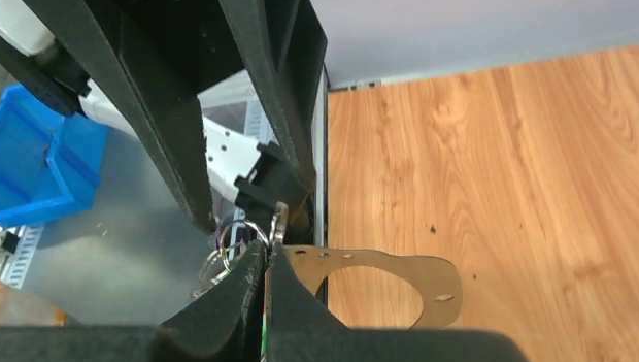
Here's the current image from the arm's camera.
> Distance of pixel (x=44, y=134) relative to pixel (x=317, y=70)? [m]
Roughly 0.796 m.
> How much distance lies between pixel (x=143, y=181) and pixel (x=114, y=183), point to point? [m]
Best guess: 0.056 m.
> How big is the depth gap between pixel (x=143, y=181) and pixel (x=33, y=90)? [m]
About 0.258 m further away.
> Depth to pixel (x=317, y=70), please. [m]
Its depth is about 0.174 m.
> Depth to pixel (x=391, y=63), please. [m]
Looks like 0.749 m.
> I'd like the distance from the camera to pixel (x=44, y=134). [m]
Somewhere near 0.785 m.
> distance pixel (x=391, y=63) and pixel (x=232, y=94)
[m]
0.270 m
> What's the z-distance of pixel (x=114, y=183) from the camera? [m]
Maybe 0.708 m.
